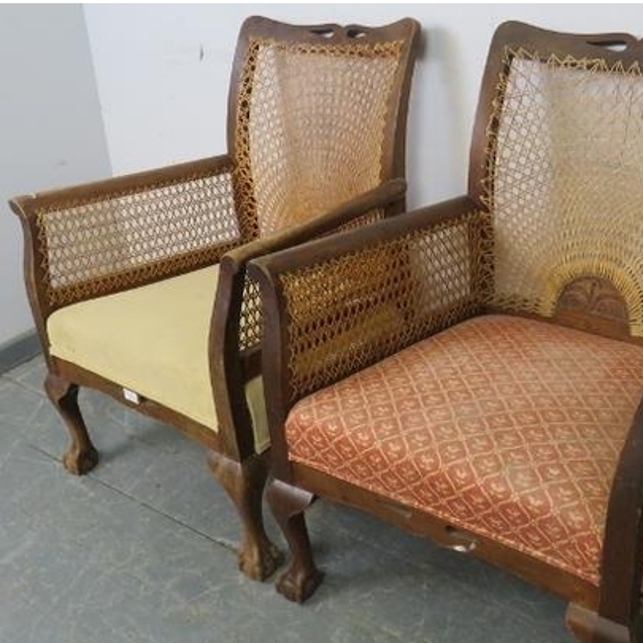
<question>The orange patterned seat cushion near (499, 434) — depth? Reply in plain English.</question>
<answer>Depth: 1.73 meters.</answer>
<question>Depth to the armchair with orange cushion near (535, 334), please. Reply in plain English.</question>
<answer>That's 2.02 meters.</answer>
